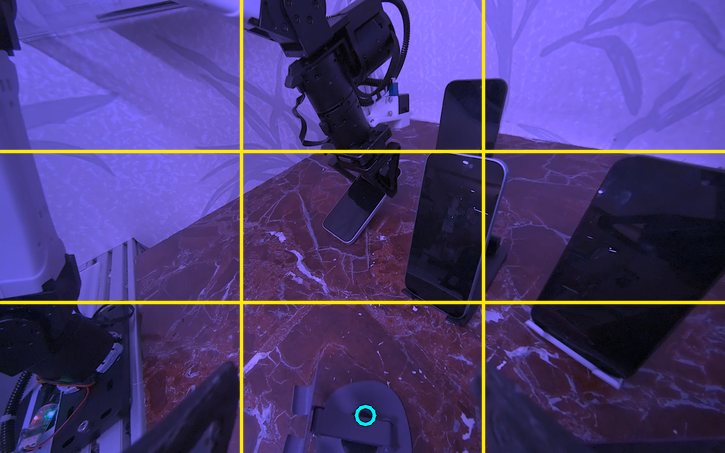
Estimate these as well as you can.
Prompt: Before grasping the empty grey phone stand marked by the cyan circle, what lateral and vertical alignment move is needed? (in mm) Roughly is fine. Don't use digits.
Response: Right by thirteen millimetres, down by one hundred fifty-six millimetres

